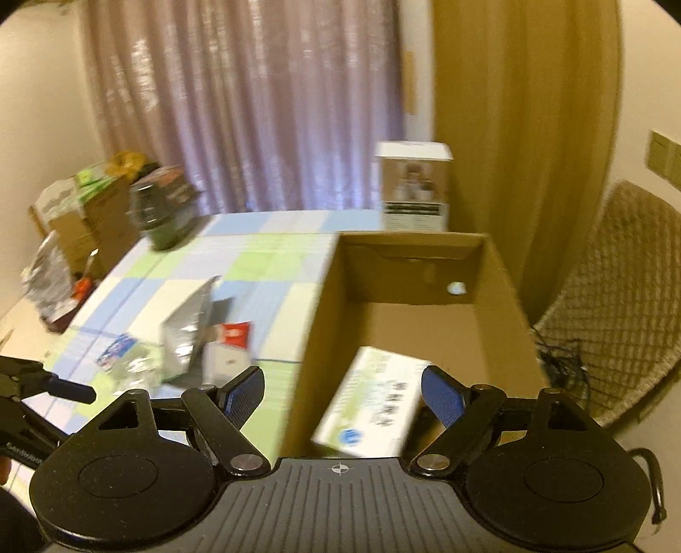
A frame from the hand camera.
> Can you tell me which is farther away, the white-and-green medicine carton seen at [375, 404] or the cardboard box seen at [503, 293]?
The cardboard box
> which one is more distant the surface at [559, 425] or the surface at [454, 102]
The surface at [454, 102]
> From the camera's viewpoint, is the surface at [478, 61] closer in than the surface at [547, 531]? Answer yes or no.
No
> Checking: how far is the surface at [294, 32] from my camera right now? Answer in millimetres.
Approx. 1028 millimetres
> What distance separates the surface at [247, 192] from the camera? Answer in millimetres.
Approx. 1535 millimetres
